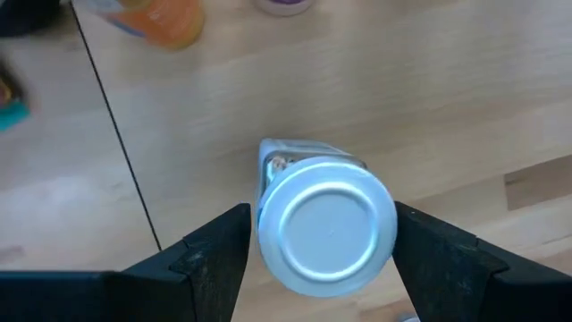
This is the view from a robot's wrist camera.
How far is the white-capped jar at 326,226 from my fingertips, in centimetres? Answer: I'd put it at 2.1 centimetres.
